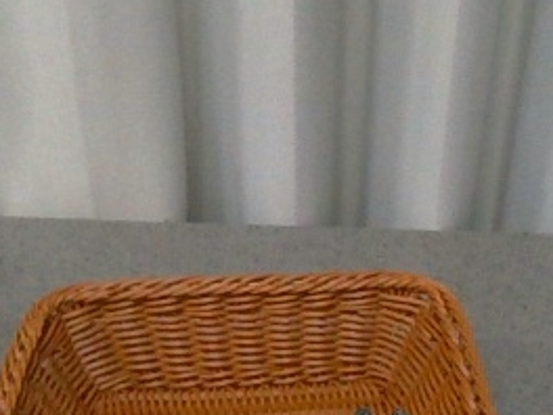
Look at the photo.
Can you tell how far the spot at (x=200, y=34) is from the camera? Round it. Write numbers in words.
sixty-four centimetres
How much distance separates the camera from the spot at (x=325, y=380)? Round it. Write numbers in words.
fifty centimetres
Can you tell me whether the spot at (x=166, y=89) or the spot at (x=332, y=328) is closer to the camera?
the spot at (x=332, y=328)
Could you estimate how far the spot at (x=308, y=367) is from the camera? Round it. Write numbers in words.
fifty centimetres
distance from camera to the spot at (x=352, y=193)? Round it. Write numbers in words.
seventy-one centimetres
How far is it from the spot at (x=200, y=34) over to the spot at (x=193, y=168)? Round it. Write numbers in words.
twelve centimetres
